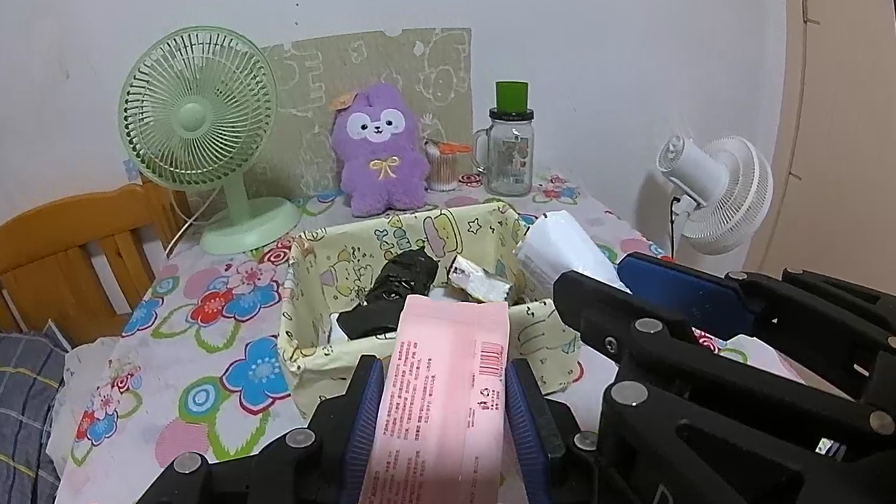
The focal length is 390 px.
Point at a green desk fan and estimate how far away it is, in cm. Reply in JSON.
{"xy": [199, 124], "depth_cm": 36.5}
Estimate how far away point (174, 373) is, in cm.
30.2
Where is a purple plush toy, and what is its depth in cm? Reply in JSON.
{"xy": [379, 155], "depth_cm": 55.3}
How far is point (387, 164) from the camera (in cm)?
55.5
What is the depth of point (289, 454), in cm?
7.0
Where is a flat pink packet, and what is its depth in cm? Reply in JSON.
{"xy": [436, 411], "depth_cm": 11.0}
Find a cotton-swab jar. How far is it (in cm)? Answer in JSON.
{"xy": [443, 164], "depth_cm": 62.5}
